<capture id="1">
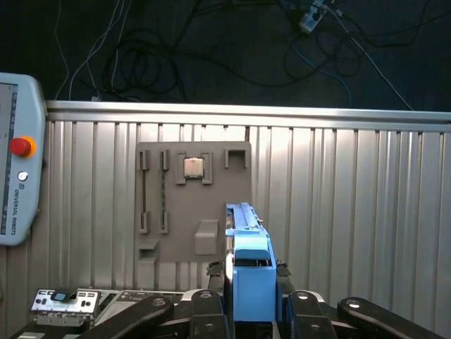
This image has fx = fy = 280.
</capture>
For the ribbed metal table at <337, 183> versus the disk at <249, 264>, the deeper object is the ribbed metal table.
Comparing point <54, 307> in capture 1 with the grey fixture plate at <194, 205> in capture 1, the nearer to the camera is point <54, 307> in capture 1.
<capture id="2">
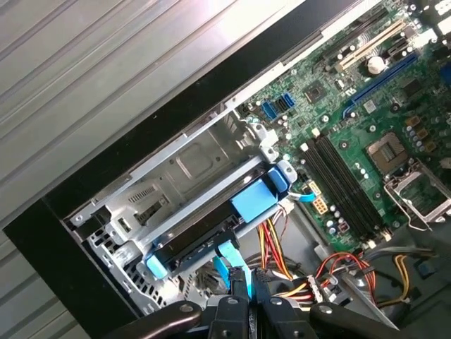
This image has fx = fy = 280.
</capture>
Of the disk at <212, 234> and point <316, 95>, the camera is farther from point <316, 95>.
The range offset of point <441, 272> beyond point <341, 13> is 18.2 centimeters.
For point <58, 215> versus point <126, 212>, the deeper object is point <126, 212>.
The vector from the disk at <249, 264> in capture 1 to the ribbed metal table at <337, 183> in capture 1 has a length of 42.2 centimeters.
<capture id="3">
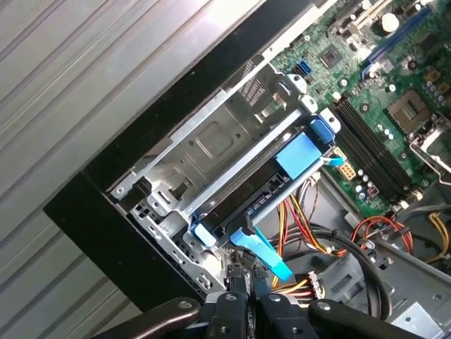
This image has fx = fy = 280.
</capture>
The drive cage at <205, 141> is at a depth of 34.6 centimeters.
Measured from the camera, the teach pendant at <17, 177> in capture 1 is 47.3 centimeters away.
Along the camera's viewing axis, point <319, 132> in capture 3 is 18.7 centimeters out.
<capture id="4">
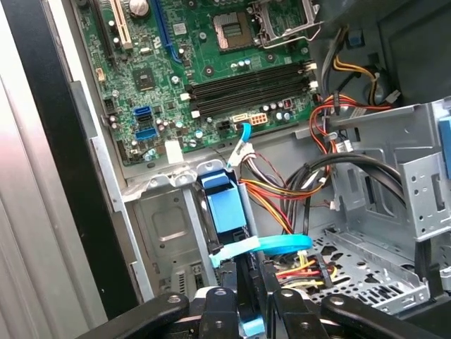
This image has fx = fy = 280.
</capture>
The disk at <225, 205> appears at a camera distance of 18.7 centimeters.
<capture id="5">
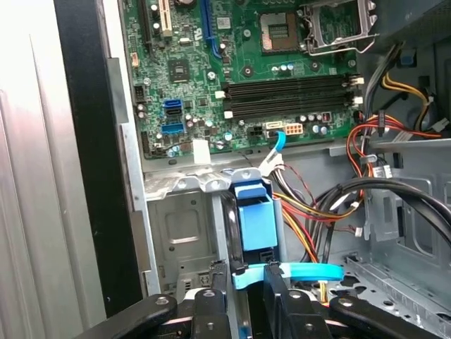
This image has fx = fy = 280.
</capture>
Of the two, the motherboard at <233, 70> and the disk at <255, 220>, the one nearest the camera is the disk.
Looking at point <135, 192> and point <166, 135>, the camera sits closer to point <135, 192>.
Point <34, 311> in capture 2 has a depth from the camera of 37.4 centimeters.
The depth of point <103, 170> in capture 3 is 17.1 centimeters.
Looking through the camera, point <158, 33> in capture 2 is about 34.5 centimeters away.
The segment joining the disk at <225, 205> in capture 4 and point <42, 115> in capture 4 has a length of 11.8 centimeters.
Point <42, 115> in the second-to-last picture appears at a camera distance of 14.9 centimeters.
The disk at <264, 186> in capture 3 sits 19.6 centimeters from the camera.
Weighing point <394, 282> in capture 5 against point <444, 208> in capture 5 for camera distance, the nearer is point <444, 208> in capture 5.
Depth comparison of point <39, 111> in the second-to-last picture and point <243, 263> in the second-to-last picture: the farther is point <243, 263> in the second-to-last picture.
